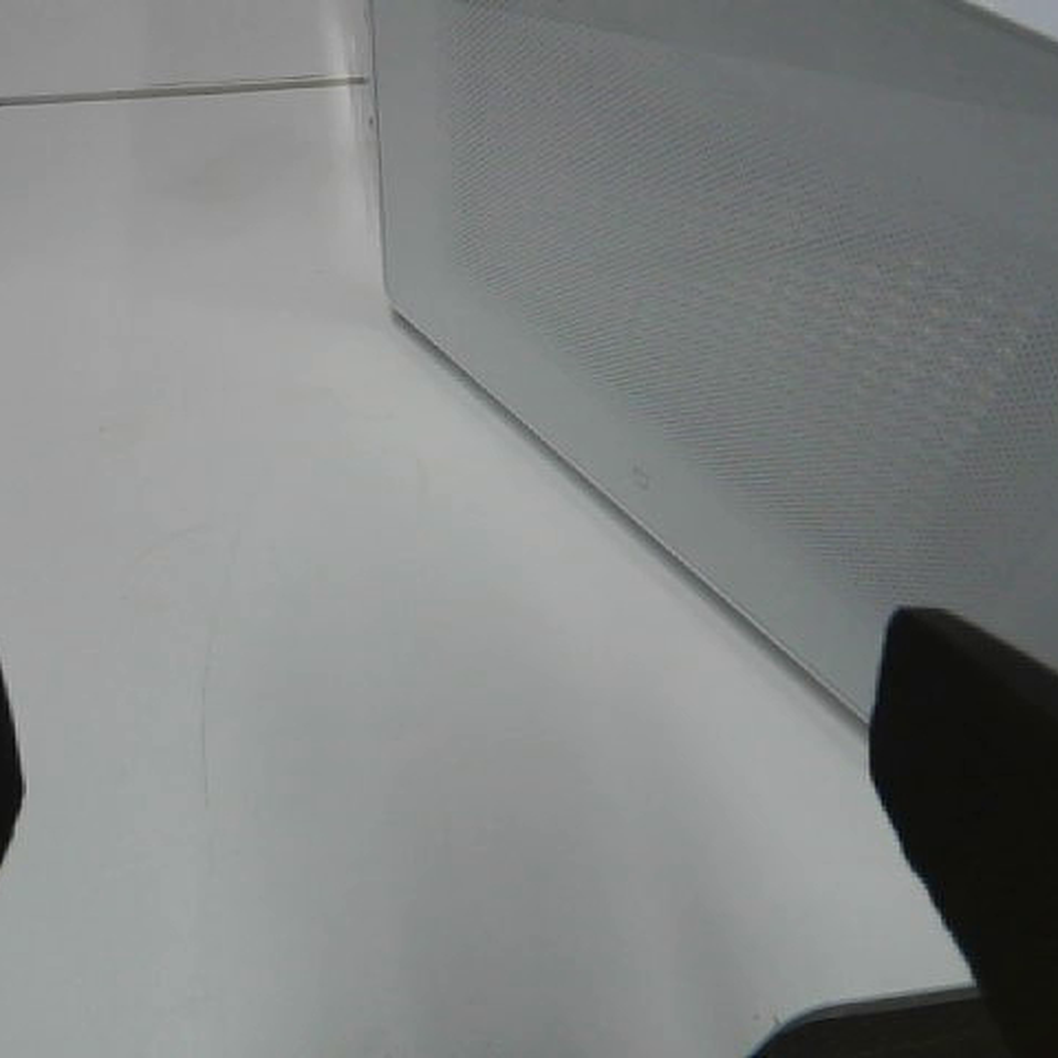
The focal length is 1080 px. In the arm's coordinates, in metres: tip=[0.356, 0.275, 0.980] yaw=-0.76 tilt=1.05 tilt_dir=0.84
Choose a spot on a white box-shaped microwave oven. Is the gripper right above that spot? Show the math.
White box-shaped microwave oven: at (801, 265)
Where the gripper would land: below the picture
Gap right in the picture ≈ 0.098 m
Gap up in the picture ≈ 0.194 m
Picture right, in the arm's axes = (cos(yaw), sin(yaw)) = (cos(-0.76), sin(-0.76)) = (0.725, -0.689)
Picture up, in the arm's axes = (-sin(yaw), cos(yaw)) = (0.689, 0.725)
Move = gap right × picture right + gap up × picture up = 0.098 × (0.725, -0.689) + 0.194 × (0.689, 0.725) = (0.205, 0.073) m
Target = tip + move = (0.356, 0.275) + (0.205, 0.073) = (0.561, 0.348) m
Length of the move = √(0.205² + 0.073²) = 0.218 m
Lined up (within 0.02 m)? 0.218 ≥ 0.02, so no
